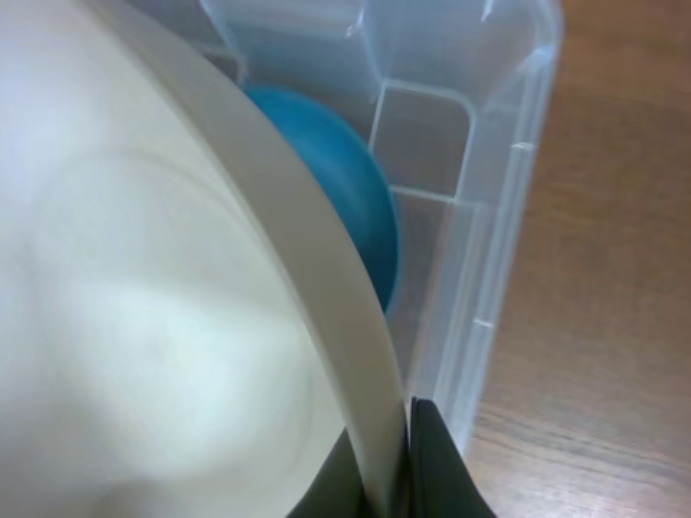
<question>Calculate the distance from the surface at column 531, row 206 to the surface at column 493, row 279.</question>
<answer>14.2 centimetres</answer>
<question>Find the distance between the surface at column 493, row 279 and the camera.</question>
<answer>22.0 centimetres</answer>
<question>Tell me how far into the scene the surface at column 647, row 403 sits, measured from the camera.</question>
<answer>32.7 centimetres</answer>
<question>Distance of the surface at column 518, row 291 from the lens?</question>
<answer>33.8 centimetres</answer>
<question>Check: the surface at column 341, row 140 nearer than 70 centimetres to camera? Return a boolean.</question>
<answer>True</answer>
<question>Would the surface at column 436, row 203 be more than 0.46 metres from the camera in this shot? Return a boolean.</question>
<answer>False</answer>
